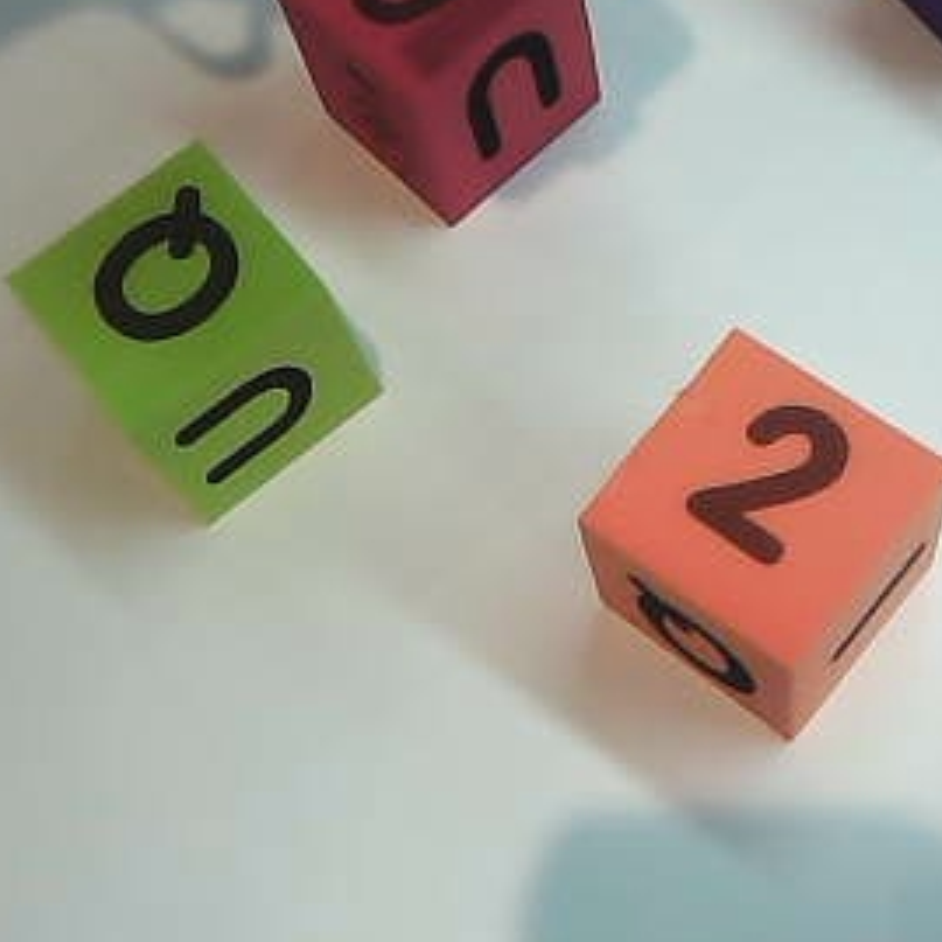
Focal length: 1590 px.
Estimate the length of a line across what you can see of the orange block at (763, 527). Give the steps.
Actual size: about 6.3 cm
Edges: (672, 654), (854, 404)
Size in the image = sqrt((854 - 672)^2 + (654 - 404)^2) = 309 px
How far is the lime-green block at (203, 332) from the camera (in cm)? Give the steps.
Actual size: about 6.7 cm
Edges: (105, 209), (300, 452)
Size in the image = sqrt((300 - 105)^2 + (452 - 209)^2) = 312 px
Depth = focal length * actual size / size in the image = 1590 * 6.7 / 312 = 34.1 cm
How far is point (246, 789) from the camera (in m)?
0.341
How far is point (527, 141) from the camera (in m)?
0.383
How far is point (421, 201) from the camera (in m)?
0.387
